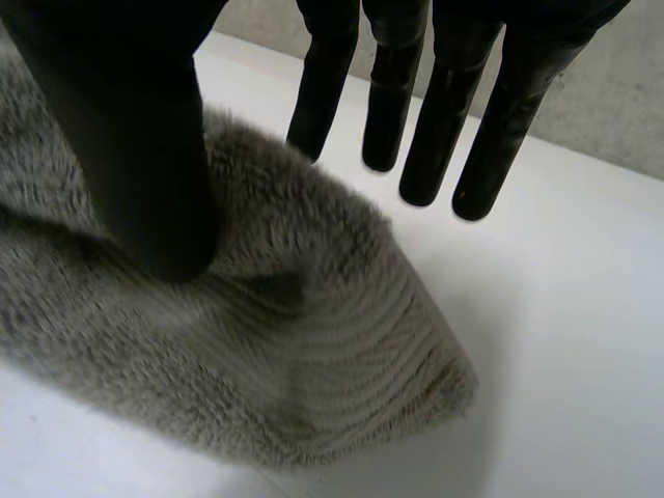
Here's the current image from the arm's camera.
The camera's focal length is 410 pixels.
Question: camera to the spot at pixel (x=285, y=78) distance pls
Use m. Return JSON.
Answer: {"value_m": 0.529}

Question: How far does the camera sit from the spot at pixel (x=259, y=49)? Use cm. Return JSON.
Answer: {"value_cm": 66.5}

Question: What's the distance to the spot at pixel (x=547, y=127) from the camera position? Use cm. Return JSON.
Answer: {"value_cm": 51.9}

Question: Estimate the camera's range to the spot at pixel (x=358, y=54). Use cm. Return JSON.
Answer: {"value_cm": 62.8}

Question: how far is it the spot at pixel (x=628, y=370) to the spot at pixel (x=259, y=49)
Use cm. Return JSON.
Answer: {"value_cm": 65.1}

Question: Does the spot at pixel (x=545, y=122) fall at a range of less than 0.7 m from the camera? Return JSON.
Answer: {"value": true}

